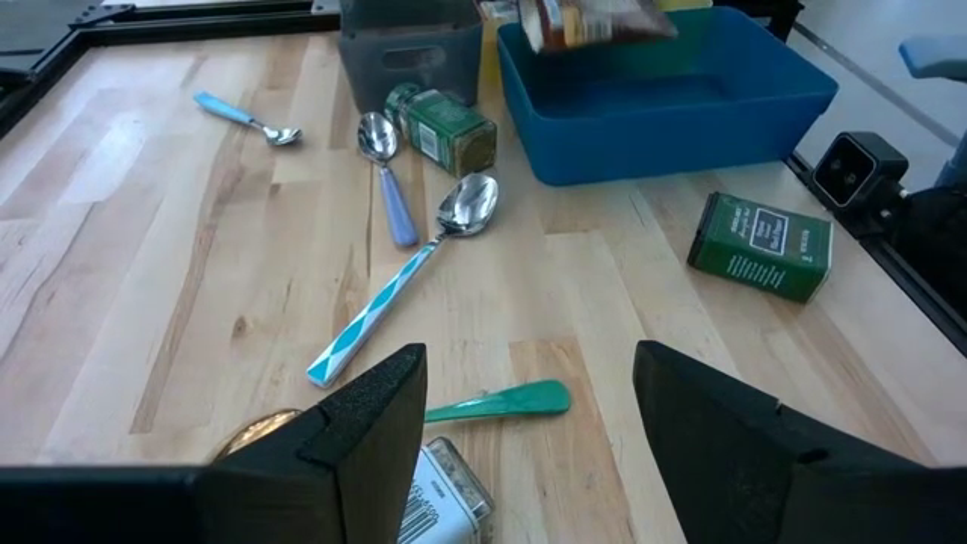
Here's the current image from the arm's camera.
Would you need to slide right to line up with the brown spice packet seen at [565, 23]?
Yes.
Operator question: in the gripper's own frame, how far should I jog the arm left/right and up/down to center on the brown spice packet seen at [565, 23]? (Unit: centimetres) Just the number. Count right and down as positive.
4.8, -11.0
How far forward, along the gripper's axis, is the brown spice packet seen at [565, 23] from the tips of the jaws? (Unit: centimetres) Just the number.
31.9
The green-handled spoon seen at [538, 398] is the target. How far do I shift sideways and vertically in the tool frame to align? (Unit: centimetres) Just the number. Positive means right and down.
1.8, 10.2
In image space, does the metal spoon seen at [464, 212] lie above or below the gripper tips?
Above.
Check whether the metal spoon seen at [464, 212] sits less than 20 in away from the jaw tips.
Yes.
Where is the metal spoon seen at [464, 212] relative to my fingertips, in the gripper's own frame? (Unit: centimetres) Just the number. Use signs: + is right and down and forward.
-2.9, 2.5, 26.7
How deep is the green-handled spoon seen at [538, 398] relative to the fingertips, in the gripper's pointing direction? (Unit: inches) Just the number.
5.4
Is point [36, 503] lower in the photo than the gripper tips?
Yes.
